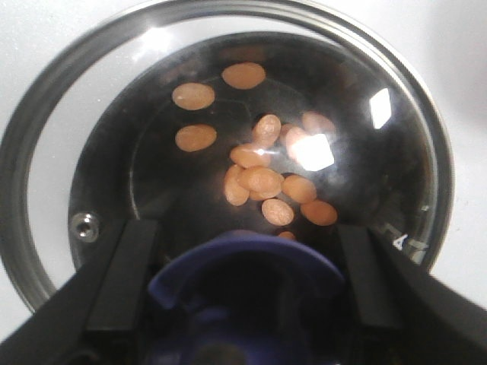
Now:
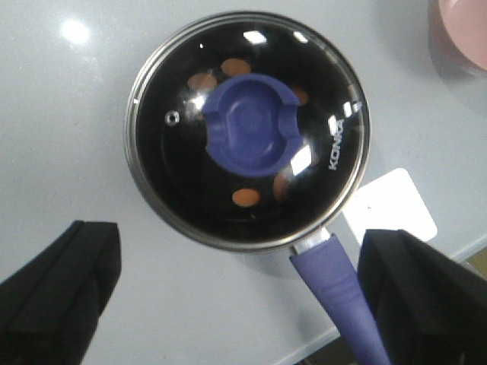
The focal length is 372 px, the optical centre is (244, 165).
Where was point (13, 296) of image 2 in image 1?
on the gripper
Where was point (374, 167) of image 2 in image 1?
hidden
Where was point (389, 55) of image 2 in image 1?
[445, 93]
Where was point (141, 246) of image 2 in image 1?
hidden
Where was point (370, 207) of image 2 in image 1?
hidden
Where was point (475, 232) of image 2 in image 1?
out of view
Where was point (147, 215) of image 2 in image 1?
hidden
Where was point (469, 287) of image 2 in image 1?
on the gripper
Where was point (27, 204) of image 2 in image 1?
out of view
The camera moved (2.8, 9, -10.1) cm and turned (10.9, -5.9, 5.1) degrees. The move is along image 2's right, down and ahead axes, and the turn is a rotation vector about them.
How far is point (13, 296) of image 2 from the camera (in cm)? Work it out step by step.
Same point in image 1: it moves with the camera, so can't triangulate
Estimated depth ≈ 7.4 cm
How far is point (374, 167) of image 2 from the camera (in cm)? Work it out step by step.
Same point in image 1: hidden, so can't triangulate
Estimated depth ≈ 35.6 cm
